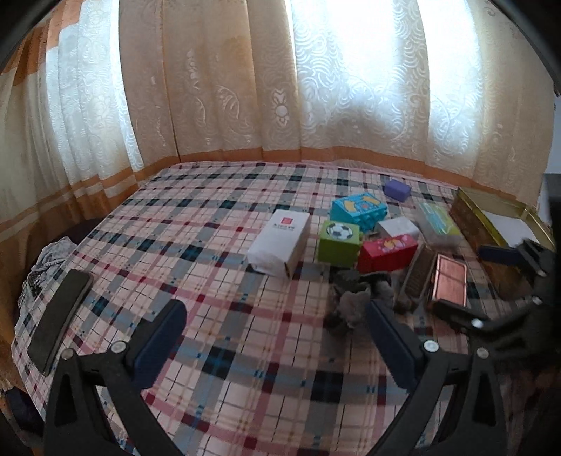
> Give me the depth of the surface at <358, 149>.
40.7 centimetres
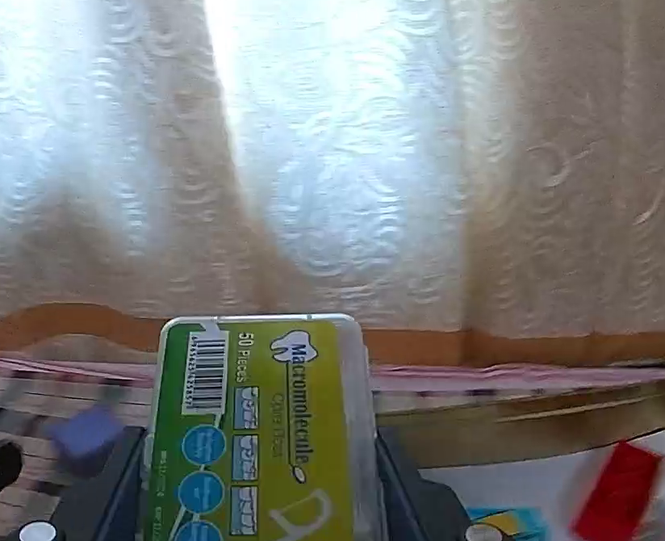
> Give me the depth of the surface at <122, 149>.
28.9 centimetres
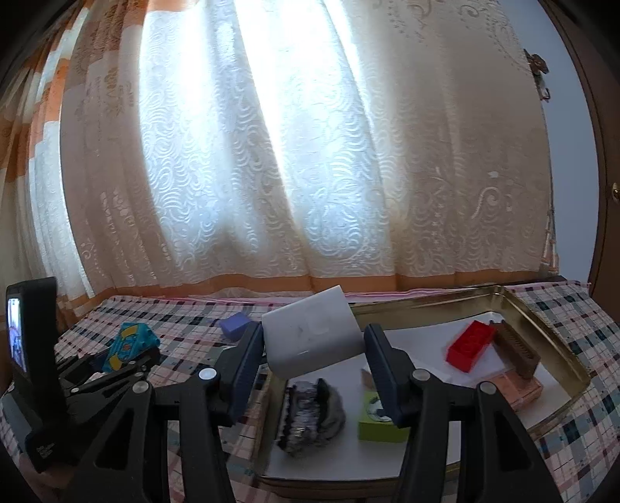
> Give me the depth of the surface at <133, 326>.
18.4 centimetres
